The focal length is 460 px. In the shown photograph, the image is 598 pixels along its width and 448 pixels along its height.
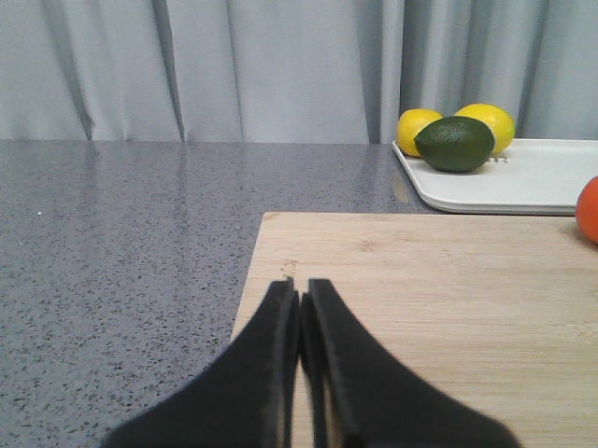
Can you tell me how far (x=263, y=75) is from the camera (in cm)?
65.2

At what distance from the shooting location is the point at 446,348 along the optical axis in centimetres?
22.2

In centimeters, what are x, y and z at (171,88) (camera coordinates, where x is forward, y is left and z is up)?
(65.5, 18.3, 16.4)

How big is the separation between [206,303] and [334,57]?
0.456m

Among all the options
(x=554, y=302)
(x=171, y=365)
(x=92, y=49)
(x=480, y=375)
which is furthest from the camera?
(x=92, y=49)

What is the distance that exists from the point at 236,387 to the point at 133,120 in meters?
0.657

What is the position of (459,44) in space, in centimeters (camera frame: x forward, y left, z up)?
(67.8, -23.4, 23.4)

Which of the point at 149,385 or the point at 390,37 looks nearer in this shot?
the point at 149,385

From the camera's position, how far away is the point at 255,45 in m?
0.637

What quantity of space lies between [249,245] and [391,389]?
11.59 inches

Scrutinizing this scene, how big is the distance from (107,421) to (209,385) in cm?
16.0

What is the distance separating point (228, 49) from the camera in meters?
0.633

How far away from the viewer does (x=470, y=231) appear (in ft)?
1.152

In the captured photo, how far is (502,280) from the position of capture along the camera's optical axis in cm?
28.2

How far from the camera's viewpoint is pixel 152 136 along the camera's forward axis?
67.7 centimetres

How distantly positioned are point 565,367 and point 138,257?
0.907 ft

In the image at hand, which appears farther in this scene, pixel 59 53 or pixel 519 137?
pixel 519 137

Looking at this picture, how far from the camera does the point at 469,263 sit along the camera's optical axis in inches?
11.92

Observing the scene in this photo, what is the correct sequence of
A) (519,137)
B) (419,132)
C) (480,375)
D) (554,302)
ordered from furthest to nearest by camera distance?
(519,137) → (419,132) → (554,302) → (480,375)

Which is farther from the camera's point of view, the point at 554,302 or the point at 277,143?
the point at 277,143

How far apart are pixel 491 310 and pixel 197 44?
0.520 meters

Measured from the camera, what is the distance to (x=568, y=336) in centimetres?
23.2

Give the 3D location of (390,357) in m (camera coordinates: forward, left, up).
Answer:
(0.080, -0.016, -0.027)
